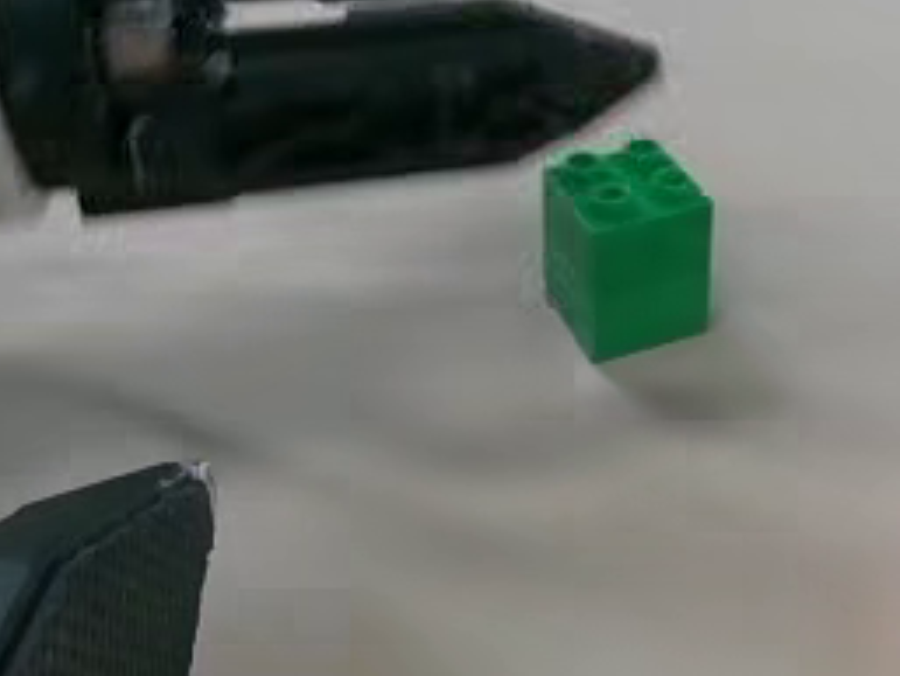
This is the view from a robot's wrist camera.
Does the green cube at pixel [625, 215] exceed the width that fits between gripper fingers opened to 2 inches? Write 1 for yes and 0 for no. 0
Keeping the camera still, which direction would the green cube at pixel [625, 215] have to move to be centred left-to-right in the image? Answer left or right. left
